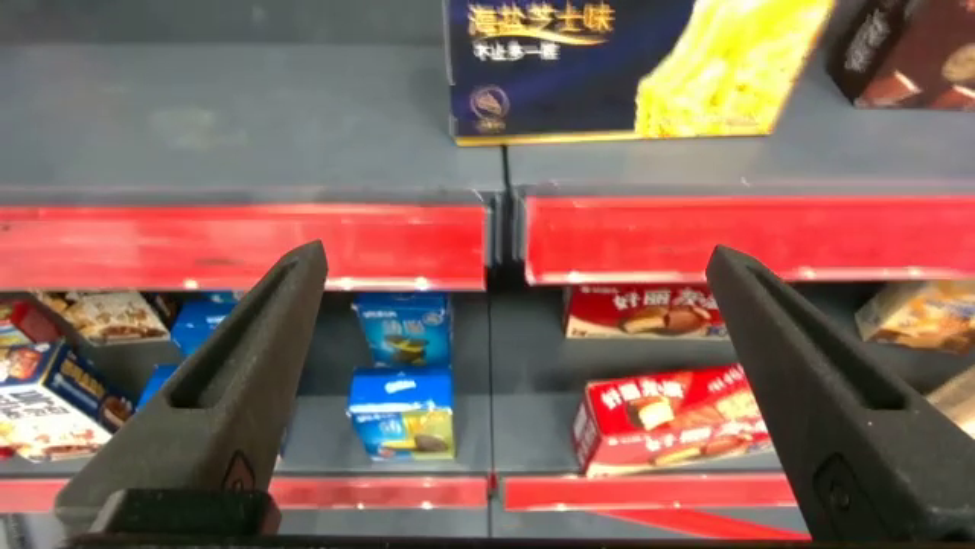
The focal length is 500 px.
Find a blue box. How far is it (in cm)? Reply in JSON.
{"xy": [404, 319], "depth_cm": 54.6}
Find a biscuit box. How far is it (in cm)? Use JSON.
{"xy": [661, 420], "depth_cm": 46.9}
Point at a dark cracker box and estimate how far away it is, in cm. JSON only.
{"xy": [902, 63], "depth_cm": 24.4}
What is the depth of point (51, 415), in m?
0.49
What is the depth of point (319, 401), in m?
0.59
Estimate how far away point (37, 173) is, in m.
0.24
